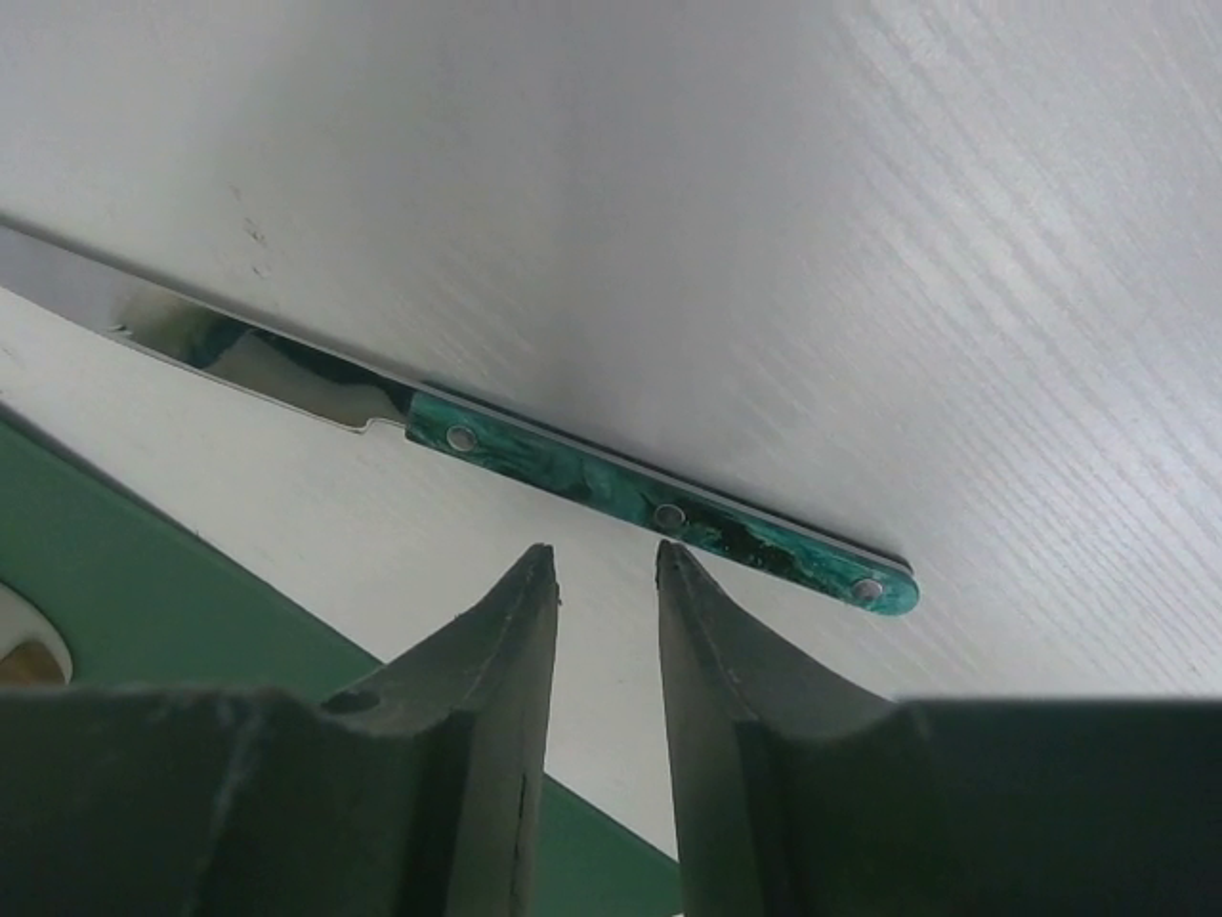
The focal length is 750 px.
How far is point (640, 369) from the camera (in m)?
0.146
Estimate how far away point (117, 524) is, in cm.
19.3
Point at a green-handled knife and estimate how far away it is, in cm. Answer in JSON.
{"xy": [142, 314], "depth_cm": 15.4}
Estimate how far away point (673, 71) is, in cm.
11.6
